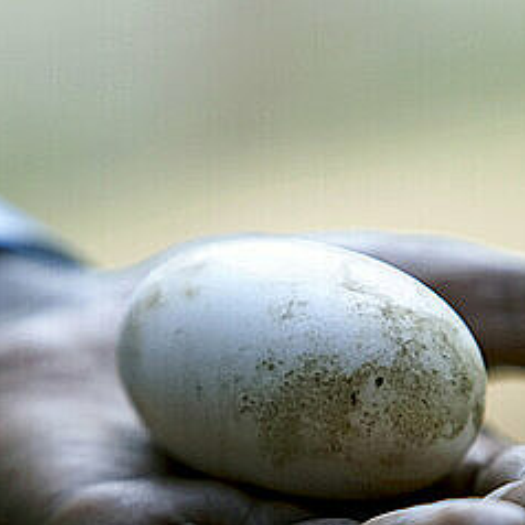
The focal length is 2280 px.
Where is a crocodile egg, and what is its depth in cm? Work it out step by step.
Location: (303, 367)
Endpoints: (122, 331), (479, 411)
Size in the image = √((479 - 122)² + (411 - 331)²) = 366 px
Physical size ≈ 7.3 cm
Distance = focal length × physical size / size in the image = 2280 × 7.3 / 366 = 45.5 cm
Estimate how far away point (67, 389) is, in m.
0.51
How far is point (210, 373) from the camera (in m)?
0.46
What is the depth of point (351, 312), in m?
0.45
